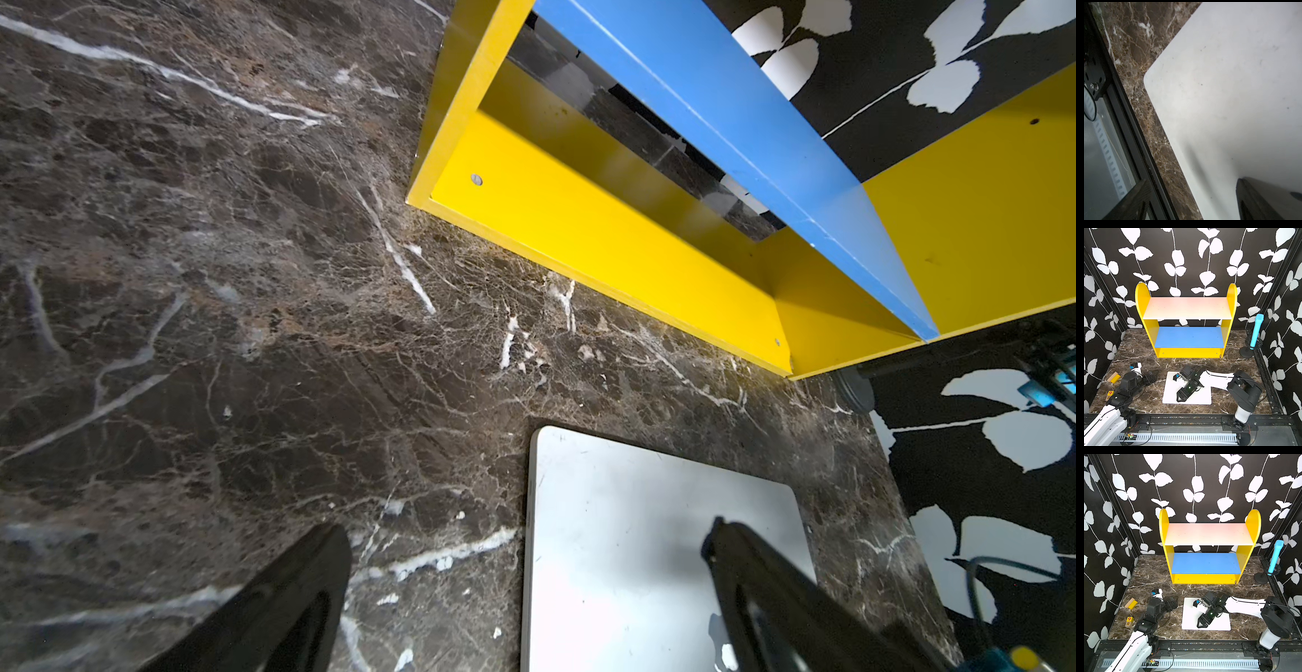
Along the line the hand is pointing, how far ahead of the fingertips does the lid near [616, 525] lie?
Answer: 0.094 meters.
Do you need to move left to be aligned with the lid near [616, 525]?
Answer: No.
